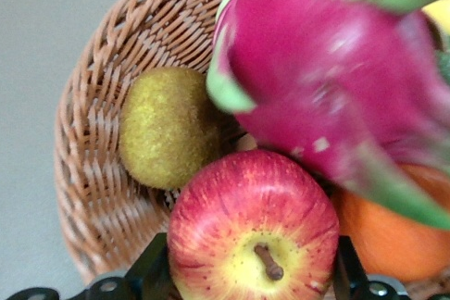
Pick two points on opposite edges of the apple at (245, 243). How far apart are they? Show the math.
Actual size ≈ 6.3 cm
Opposite edges: (169, 230), (334, 258)
Size in the image = sqrt((334 - 169)^2 + (258 - 230)^2) = 167 px
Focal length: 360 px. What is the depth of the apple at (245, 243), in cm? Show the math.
Distance = focal length * actual size / size in the image = 360 * 6.3 / 167 = 13.6 cm
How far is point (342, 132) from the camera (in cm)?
11.6
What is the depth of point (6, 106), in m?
0.243
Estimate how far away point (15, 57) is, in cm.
24.8
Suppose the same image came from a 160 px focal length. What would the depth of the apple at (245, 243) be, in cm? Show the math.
Distance = focal length * actual size / size in the image = 160 * 6.3 / 167 = 6.0 cm
